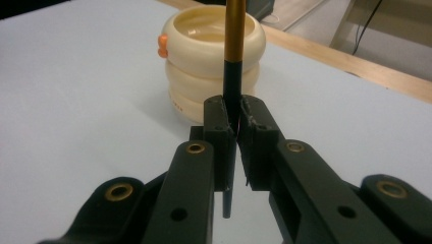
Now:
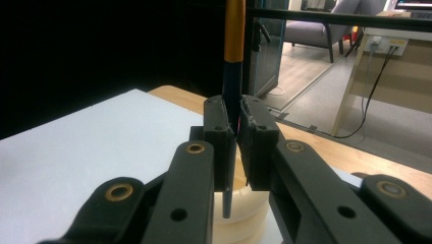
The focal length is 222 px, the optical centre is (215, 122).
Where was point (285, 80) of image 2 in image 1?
[281, 8]
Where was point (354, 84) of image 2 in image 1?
[352, 10]
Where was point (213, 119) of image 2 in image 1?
on the gripper
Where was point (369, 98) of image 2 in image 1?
[365, 26]
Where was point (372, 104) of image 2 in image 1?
[366, 35]
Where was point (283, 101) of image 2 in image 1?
[277, 29]
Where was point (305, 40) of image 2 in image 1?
out of view
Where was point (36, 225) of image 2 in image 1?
[34, 99]
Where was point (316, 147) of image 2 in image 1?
[308, 51]
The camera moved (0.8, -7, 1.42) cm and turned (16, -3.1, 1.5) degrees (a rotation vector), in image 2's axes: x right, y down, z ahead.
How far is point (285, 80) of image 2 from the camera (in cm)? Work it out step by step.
Same point in image 1: (281, 8)
Lens distortion: small
With the camera's turn undone = (281, 8) rotated by (-16, 3.1, -1.5) degrees = (285, 75)
Parallax in y = 75 − 80 = -5 px, too small to triangulate
Depth by eye ≈ 247.2 cm
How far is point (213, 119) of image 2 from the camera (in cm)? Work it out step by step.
Same point in image 1: it moves with the camera, so can't triangulate
Depth by eye ≈ 9.1 cm
